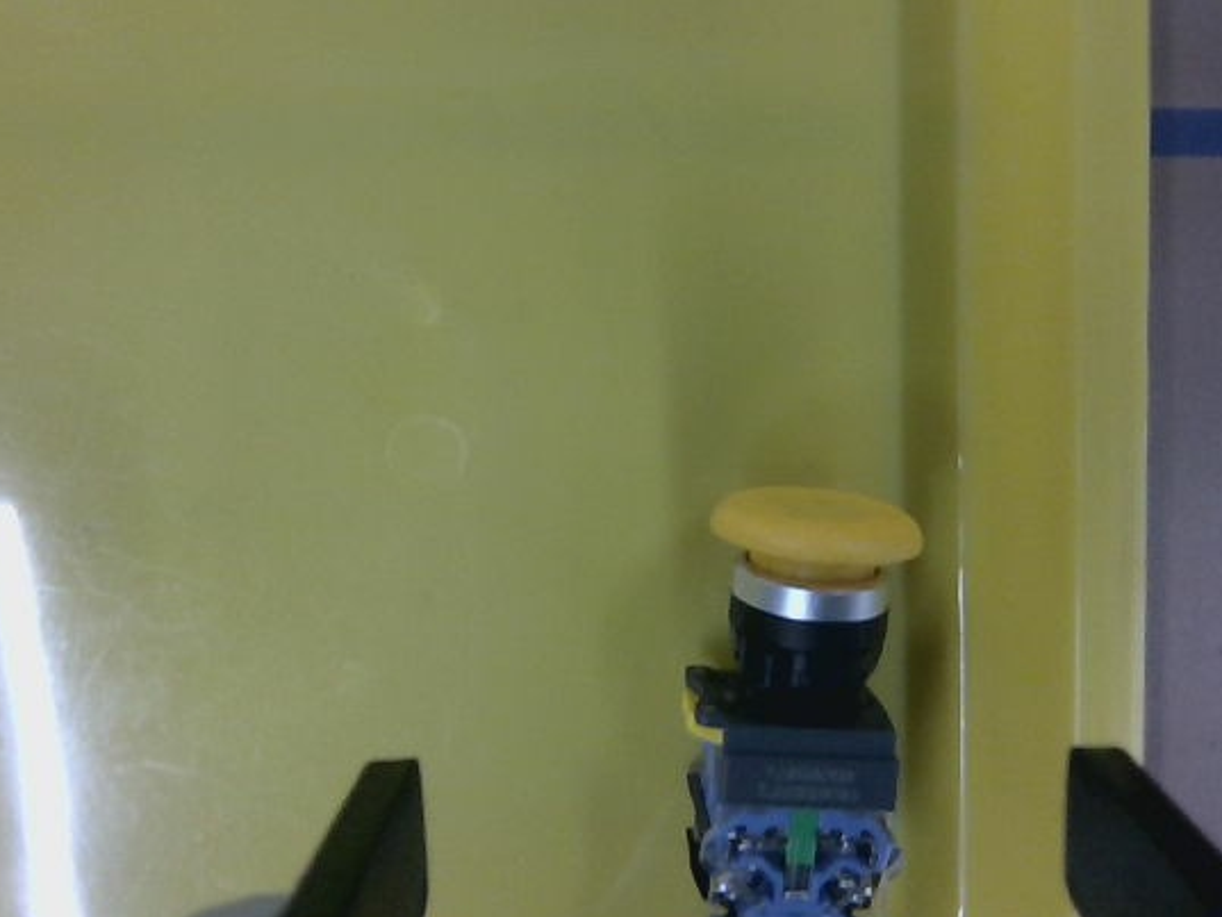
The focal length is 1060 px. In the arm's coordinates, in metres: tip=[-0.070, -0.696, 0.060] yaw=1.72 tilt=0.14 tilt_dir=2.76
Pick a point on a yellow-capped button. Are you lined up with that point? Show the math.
Yellow-capped button: at (804, 533)
Where the gripper would land: (714, 717)
Error right in the picture ≈ 0.015 m
Error up in the picture ≈ 0.034 m
Picture right, in the arm's axes = (cos(yaw), sin(yaw)) = (cos(1.72), sin(1.72)) = (-0.149, 0.989)
Picture up, in the arm's axes = (-sin(yaw), cos(yaw)) = (-0.989, -0.149)
Move = error right × picture right + error up × picture up = 0.015 × (-0.149, 0.989) + 0.034 × (-0.989, -0.149) = (-0.036, 0.010) m
Goal = tip + move = (-0.070, -0.696) + (-0.036, 0.010) = (-0.106, -0.686) m
Length of the move = √((-0.036)² + 0.010²) = 0.037 m
Lined up (within 0.02 m)? 0.037 ≥ 0.02, so no
